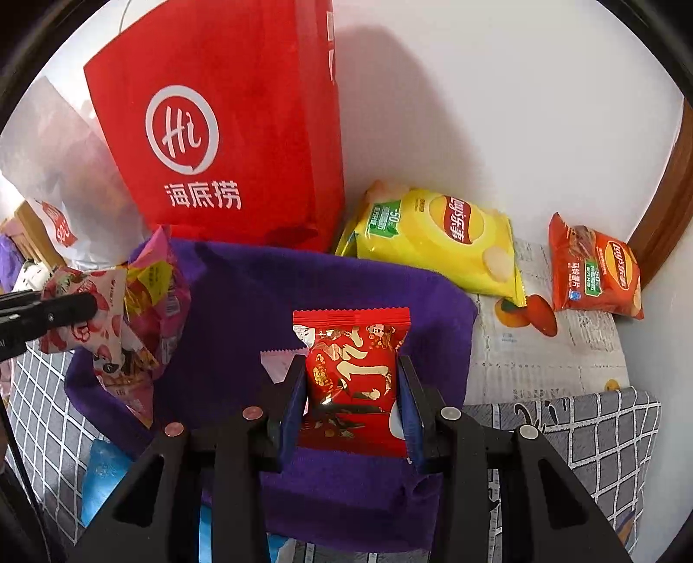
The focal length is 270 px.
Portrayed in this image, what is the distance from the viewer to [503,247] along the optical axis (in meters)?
0.235

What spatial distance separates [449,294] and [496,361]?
0.074m

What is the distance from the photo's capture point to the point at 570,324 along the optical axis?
8.90 inches

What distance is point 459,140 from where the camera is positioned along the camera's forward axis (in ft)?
0.763

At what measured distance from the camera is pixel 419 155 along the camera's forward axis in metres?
0.257

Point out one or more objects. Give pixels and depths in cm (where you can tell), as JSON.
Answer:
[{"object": "grey grid cloth", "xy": [606, 438]}, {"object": "purple towel", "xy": [243, 304], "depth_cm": 23.2}]

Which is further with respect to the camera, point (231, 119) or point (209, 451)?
point (231, 119)

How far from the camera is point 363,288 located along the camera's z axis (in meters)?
0.226

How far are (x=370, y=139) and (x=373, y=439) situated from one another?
0.274 m

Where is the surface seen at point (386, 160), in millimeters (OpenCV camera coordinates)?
(38, -149, 269)

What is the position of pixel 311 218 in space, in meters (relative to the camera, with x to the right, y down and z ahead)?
(-0.032, -0.060, 0.206)

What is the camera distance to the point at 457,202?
25.5cm

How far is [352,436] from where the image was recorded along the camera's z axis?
9.5 centimetres

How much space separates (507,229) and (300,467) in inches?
11.64

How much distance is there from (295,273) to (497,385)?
19.9 centimetres

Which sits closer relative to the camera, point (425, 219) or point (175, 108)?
point (175, 108)

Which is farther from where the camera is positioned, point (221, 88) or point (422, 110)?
point (422, 110)

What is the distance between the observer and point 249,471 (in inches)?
2.08
